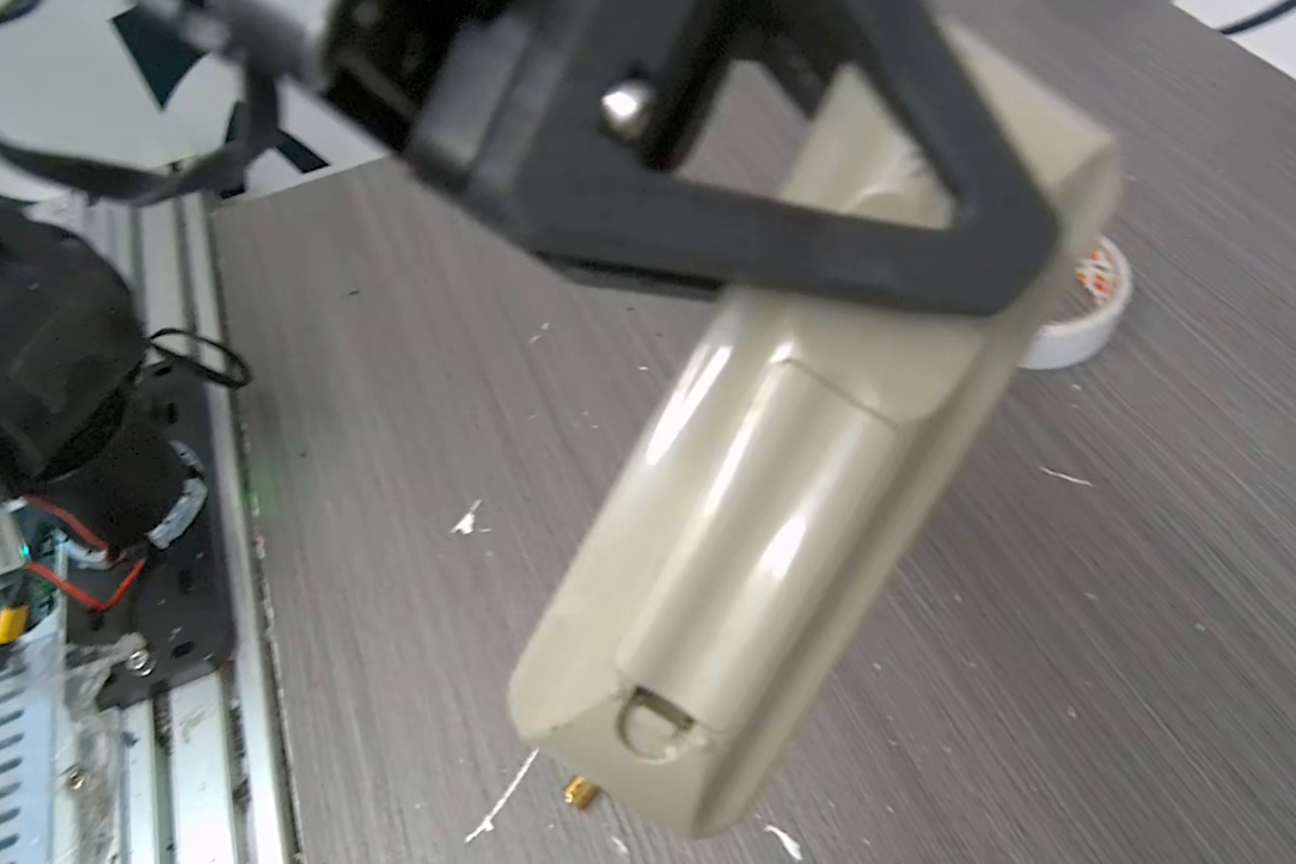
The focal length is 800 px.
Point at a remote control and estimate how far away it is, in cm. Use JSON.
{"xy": [756, 537], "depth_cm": 13.2}
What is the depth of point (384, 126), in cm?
11.9
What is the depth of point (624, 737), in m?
0.14
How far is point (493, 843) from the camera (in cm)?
31.8
